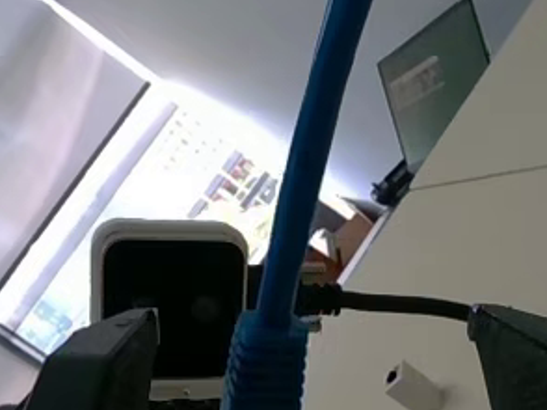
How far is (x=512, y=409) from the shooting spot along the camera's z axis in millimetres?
89

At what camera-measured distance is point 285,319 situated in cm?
10.1

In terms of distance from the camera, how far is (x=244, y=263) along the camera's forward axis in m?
0.221

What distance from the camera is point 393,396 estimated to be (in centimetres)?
42.4

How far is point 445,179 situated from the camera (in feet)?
2.219

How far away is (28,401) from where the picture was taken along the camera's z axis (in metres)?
0.070

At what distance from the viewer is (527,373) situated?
3.33 inches

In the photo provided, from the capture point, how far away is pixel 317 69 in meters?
0.086
